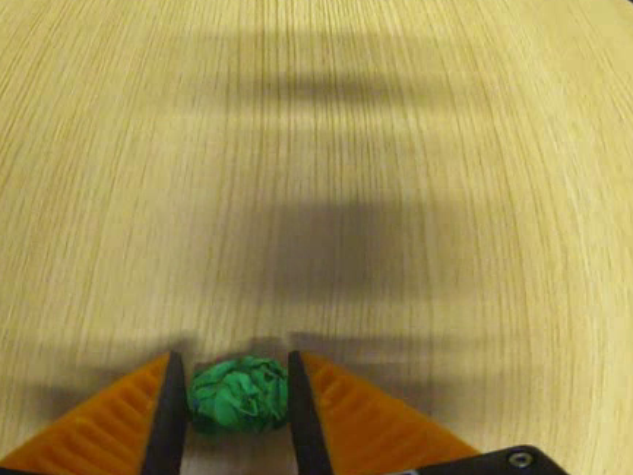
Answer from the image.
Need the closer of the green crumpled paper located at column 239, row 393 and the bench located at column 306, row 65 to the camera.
Between the bench located at column 306, row 65 and the green crumpled paper located at column 239, row 393, the nearer to the camera turns out to be the green crumpled paper.
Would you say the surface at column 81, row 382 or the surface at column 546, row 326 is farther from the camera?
Looking at the surface at column 81, row 382 and the surface at column 546, row 326, the one further back is the surface at column 546, row 326.
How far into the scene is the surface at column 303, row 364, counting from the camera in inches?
The distance from the camera to the surface at column 303, row 364 is 5.7 inches.
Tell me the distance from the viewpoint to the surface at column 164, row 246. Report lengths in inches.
In camera coordinates, the surface at column 164, row 246 has a depth of 6.9 inches.
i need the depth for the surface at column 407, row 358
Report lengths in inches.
The camera sees the surface at column 407, row 358 at a depth of 6.8 inches.
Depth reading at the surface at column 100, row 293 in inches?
Looking through the camera, the surface at column 100, row 293 is about 6.5 inches away.
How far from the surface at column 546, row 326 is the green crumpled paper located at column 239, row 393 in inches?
The green crumpled paper located at column 239, row 393 and the surface at column 546, row 326 sit about 5.0 inches from each other.
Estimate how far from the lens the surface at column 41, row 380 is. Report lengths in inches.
From the lens, the surface at column 41, row 380 is about 6.0 inches away.
